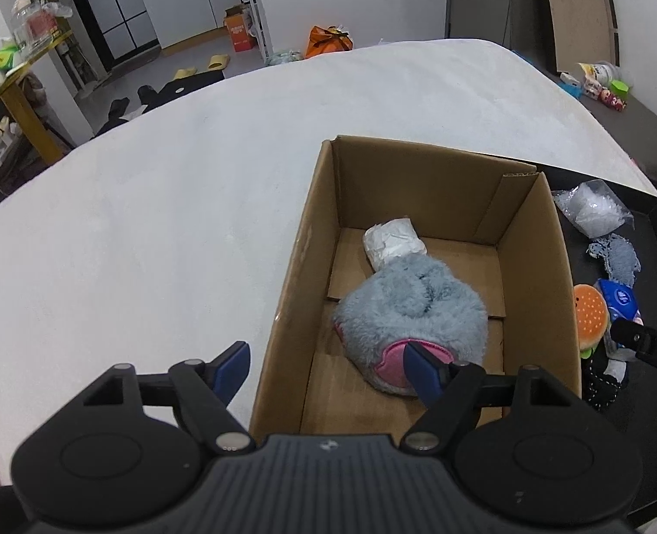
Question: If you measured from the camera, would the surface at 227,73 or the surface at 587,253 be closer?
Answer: surface at 587,253

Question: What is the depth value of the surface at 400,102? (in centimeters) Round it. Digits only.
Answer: 38

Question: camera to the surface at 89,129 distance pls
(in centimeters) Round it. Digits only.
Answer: 127

